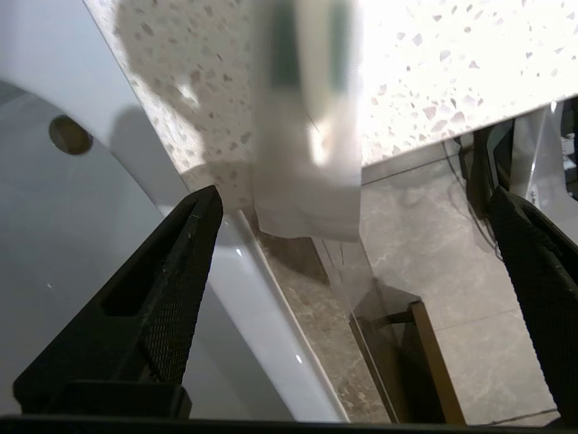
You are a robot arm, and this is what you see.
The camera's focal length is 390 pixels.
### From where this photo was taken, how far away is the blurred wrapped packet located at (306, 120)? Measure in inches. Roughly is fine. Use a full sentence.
Measured from the camera, the blurred wrapped packet located at (306, 120) is 6 inches away.

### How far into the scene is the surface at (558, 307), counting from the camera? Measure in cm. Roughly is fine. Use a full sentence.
Seen from the camera, the surface at (558, 307) lies at a depth of 8 centimeters.

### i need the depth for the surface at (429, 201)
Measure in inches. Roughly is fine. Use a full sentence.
The estimated depth of the surface at (429, 201) from the camera is 42 inches.

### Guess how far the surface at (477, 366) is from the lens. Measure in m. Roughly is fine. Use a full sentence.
Relative to the camera, the surface at (477, 366) sits at a depth of 1.31 meters.

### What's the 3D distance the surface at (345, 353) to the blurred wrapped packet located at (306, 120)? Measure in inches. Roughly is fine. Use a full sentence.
The distance separating the surface at (345, 353) and the blurred wrapped packet located at (306, 120) is roughly 18 inches.

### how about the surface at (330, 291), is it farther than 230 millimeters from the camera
Yes

